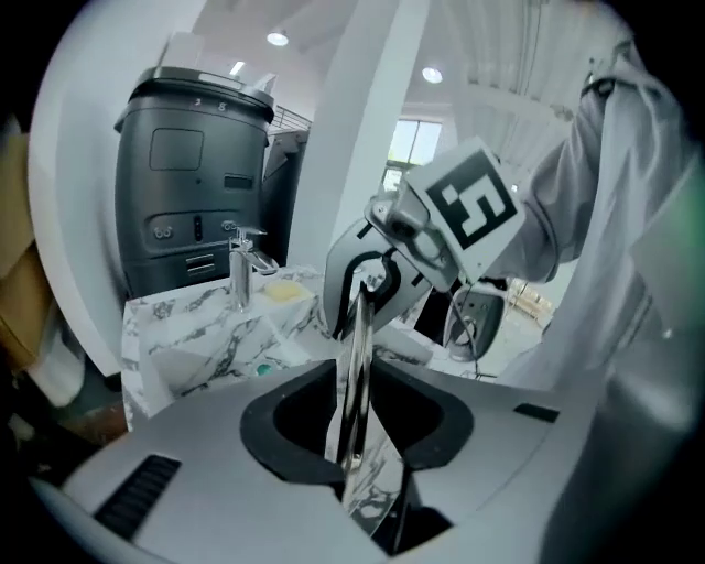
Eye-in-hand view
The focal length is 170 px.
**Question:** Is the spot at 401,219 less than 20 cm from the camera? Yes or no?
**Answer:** Yes

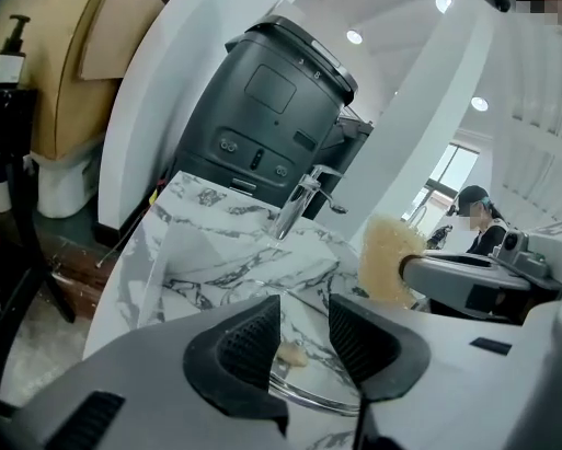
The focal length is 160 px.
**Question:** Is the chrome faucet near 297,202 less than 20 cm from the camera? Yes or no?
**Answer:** No

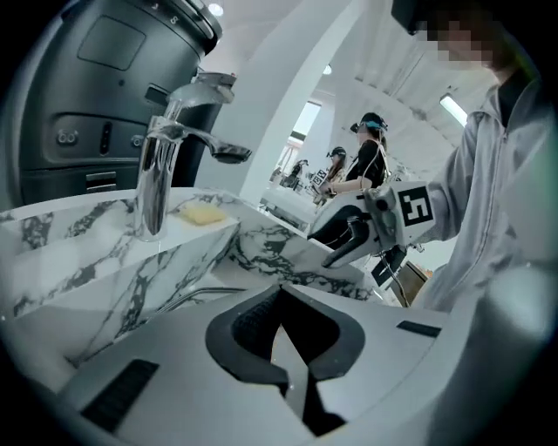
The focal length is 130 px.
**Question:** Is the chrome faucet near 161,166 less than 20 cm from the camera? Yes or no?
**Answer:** Yes

